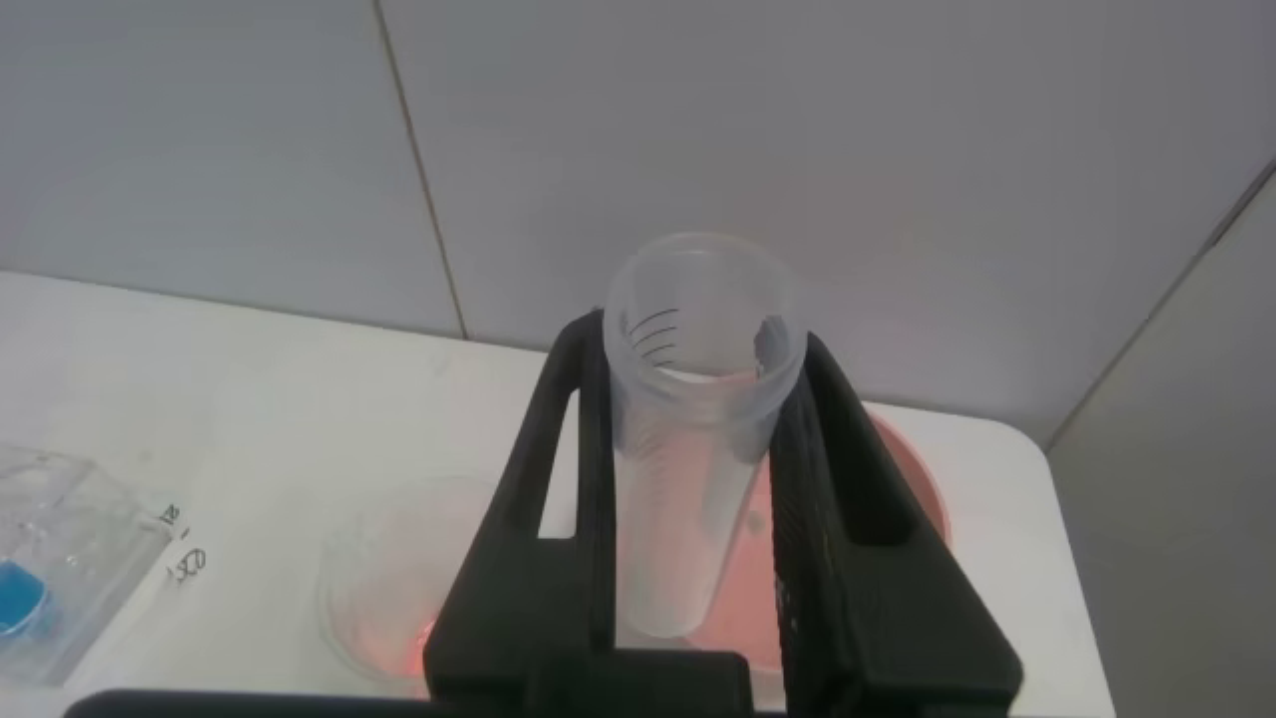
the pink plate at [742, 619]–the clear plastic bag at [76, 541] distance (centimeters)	32.6
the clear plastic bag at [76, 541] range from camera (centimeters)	31.1
